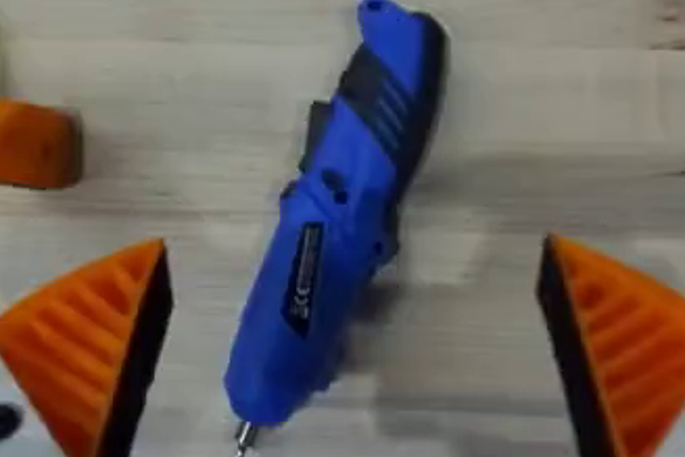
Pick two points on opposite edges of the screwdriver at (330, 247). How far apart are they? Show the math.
True span ≈ 19.7 cm
Opposite edges: (271, 427), (409, 11)
Span in the image = √((409 - 271)² + (427 - 11)²) = 438 px
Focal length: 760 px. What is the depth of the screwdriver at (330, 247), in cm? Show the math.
Distance from the camera = focal length · true span / span in the image = 760 · 19.7 / 438 = 34.2 cm
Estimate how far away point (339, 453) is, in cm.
37.6
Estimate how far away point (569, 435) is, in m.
0.367
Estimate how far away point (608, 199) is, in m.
0.367
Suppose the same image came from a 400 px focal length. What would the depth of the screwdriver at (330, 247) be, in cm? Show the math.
Distance from the camera = focal length · true span / span in the image = 400 · 19.7 / 438 = 18.0 cm
